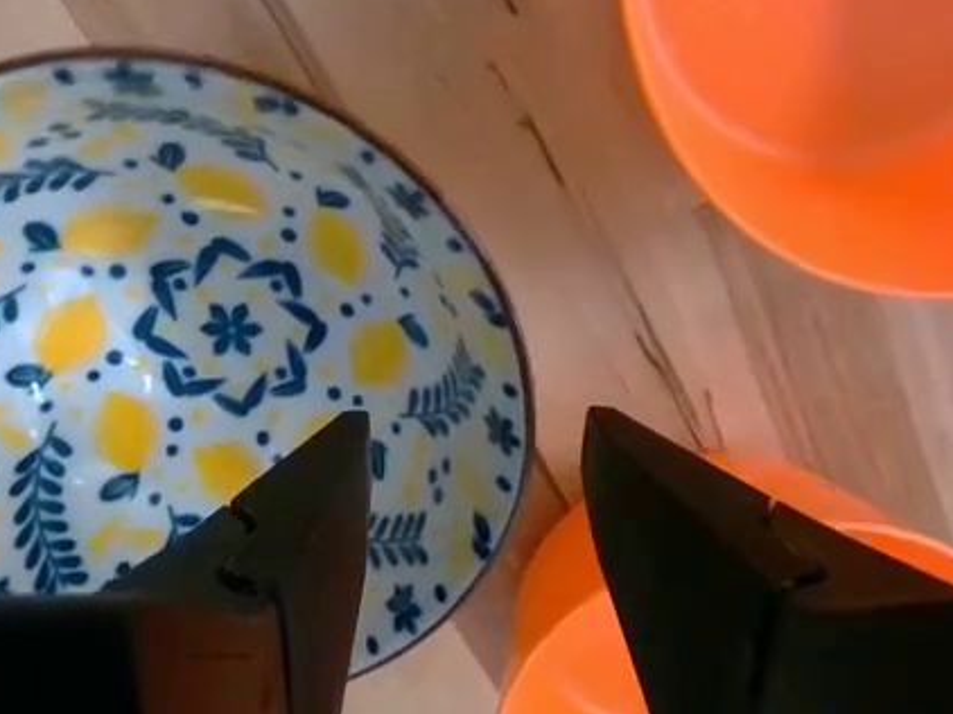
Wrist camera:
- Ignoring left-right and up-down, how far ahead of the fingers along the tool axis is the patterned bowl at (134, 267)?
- Approx. 5.3 cm.
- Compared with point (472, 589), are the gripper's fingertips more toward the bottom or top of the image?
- Top.
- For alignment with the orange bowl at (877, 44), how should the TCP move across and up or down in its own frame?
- Right: 8.3 cm / up: 5.5 cm.
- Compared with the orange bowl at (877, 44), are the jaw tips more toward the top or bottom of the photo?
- Bottom.
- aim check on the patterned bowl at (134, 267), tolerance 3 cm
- Nope.
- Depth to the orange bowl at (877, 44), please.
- Approx. 14.9 cm.
